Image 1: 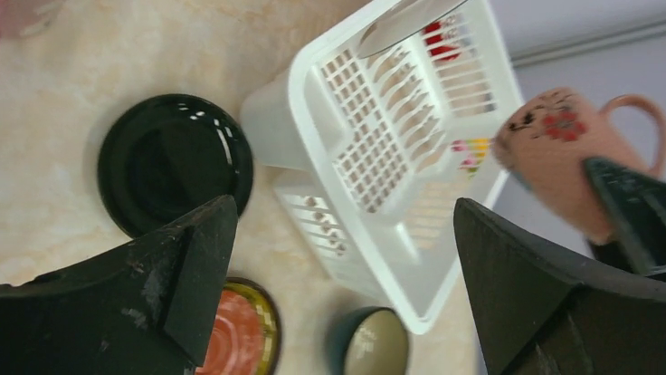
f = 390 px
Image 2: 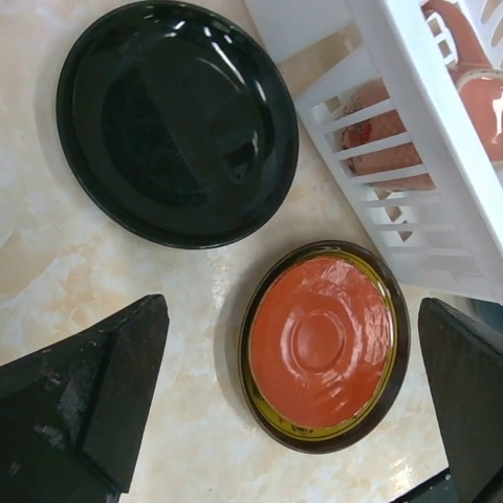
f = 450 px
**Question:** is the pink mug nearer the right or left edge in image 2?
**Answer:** right

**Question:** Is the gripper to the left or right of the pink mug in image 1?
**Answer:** right

